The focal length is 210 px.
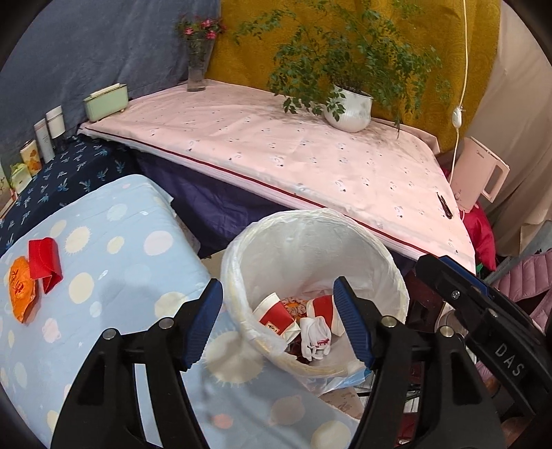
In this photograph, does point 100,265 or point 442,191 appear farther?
point 442,191

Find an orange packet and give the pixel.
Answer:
(20, 289)

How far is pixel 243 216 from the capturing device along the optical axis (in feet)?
2.293

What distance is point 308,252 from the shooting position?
1.298 feet

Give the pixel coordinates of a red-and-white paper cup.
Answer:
[276, 315]

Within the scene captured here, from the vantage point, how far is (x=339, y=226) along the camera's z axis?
344 mm

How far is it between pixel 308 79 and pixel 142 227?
1.825ft

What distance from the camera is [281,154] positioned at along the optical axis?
1.417 ft

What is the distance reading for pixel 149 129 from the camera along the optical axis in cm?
44.9

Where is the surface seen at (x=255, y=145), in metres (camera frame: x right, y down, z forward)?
(-0.045, -0.170, 0.440)

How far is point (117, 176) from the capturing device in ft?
1.986

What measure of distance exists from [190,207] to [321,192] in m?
0.549

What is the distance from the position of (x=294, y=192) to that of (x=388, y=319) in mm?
297

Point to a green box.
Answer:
[105, 102]

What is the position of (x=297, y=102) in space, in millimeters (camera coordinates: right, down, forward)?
(59, -341, 526)

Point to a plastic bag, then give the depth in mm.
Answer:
[375, 262], 316 mm

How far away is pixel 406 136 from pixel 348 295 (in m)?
0.871

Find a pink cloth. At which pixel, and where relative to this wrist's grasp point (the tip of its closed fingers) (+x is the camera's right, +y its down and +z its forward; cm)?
[293, 155], offset (3.7, -18.0, 30.7)

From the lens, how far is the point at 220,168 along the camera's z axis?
38.4cm

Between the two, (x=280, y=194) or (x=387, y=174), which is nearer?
(x=280, y=194)

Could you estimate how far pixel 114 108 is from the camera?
0.567 metres

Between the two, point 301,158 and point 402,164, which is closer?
point 301,158

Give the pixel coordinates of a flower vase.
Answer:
[196,69]
